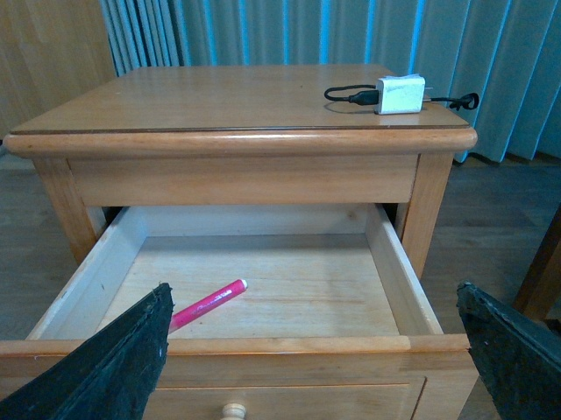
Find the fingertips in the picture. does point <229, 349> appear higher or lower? Lower.
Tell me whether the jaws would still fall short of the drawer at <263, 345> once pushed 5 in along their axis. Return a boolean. False
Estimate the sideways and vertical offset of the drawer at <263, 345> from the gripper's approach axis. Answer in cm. 2.1 cm to the left; 13.4 cm down.
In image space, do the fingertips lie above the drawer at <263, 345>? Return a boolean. True.
